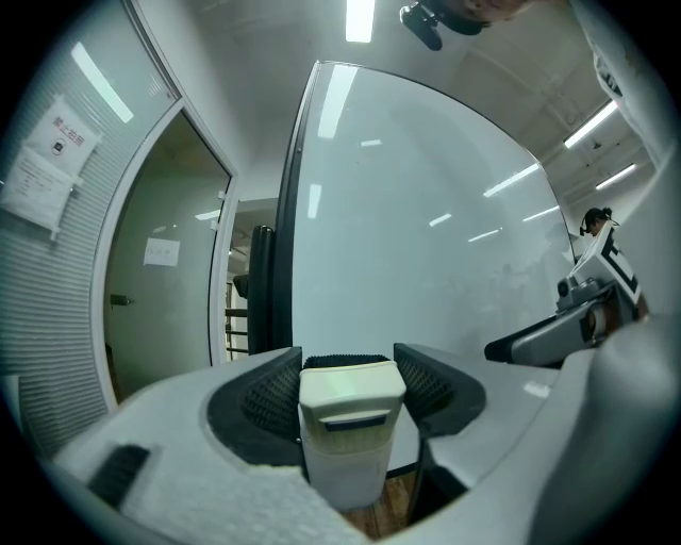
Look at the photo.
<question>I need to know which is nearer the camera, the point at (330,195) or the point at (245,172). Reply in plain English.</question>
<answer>That would be the point at (330,195).</answer>
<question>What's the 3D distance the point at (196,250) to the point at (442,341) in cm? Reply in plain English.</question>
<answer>About 158.3 cm.</answer>
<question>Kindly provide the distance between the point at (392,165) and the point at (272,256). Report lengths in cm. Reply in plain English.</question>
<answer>~19.3 cm</answer>
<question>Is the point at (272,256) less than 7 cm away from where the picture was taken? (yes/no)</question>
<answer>no</answer>
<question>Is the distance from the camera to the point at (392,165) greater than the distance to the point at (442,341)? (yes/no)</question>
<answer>yes</answer>
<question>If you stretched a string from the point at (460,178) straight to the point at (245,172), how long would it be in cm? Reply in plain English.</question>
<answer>Roughly 201.9 cm in a straight line.</answer>
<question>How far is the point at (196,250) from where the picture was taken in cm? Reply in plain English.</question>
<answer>It's about 102.8 cm away.</answer>
